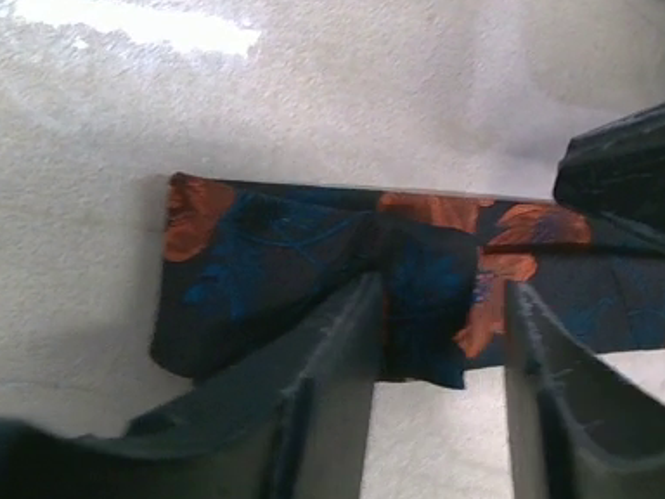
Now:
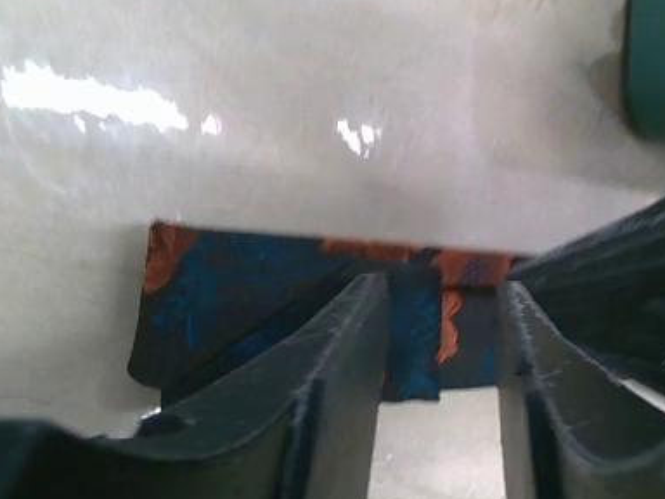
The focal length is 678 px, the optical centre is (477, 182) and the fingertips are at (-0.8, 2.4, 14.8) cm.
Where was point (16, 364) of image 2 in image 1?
[12, 341]
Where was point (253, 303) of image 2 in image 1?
[301, 272]
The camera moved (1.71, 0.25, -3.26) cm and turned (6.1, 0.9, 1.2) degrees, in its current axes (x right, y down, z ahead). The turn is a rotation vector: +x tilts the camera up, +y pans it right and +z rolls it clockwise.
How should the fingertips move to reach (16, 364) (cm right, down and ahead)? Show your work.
Match in image 1: (12, 341)
Lens distortion: small
Corrected for the turn = (12, 341) rotated by (-6.1, -0.9, -1.2) degrees = (-15, 432)
Parallax in y = 432 - 364 = 68 px
Pixels from centre = 432 - 182 = 250 px
Depth = (focal length * move down - pixels from centre * move ahead) / parallax = (678 * 0.25 - 250 * (-3.26)) / 68 = (169.5 - (-815)) / 68 = 984.5 / 68 = 14.5 cm
Right of the camera ~ -10.0 cm
Down from the camera ~ 4.0 cm
Offset = (right, down, depth) - fingertips = (-10.0, 4.0, 14.5) - (-0.8, 2.4, 14.8) = (-9.2, 1.6, -0.3) cm
Is that point where the fingertips would close? no
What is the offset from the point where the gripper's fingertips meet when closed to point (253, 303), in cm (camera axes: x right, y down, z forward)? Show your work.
Match in image 1: (301, 272)
Lens distortion: small
Corrected for the turn = (301, 272) rotated by (-6.1, -0.9, -1.2) degrees = (289, 351)
Parallax in y = 351 - 303 = 48 px
Pixels from centre = 351 - 182 = 169 px
Depth = (focal length * move down - pixels from centre * move ahead) / parallax = (678 * 0.25 - 169 * (-3.26)) / 48 = (169.5 - (-550.94)) / 48 = 720.44 / 48 = 15.0 cm
Right of the camera = (x - centre x) * depth / focal length = (253 - 477) * 15.0 / 678 = -5.0 cm
Down from the camera = (y - centre y) * depth / focal length = (303 - 182) * 15.0 / 678 = 2.7 cm
Offset = (right, down, depth) - fingertips = (-5.0, 2.7, 15.0) - (-0.8, 2.4, 14.8) = (-4.2, 0.3, 0.2) cm
Is that point where the fingertips would close? maybe
